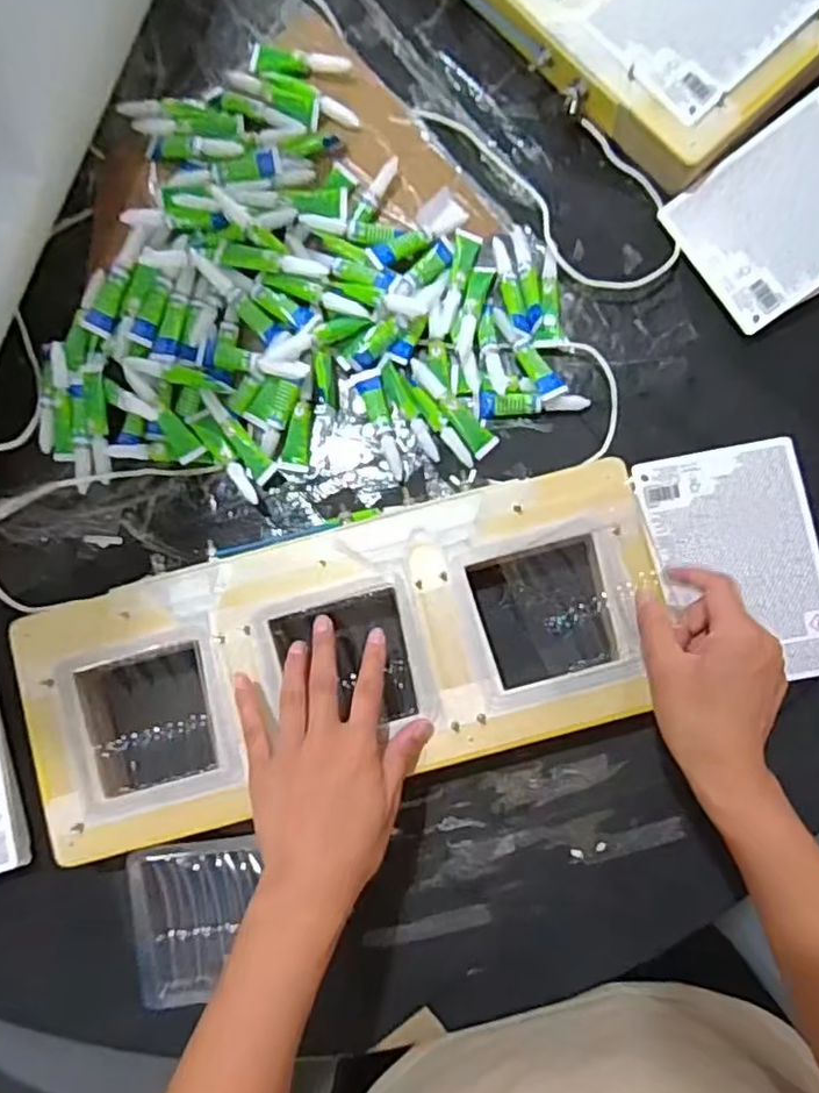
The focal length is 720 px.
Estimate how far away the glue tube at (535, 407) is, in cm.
51.3
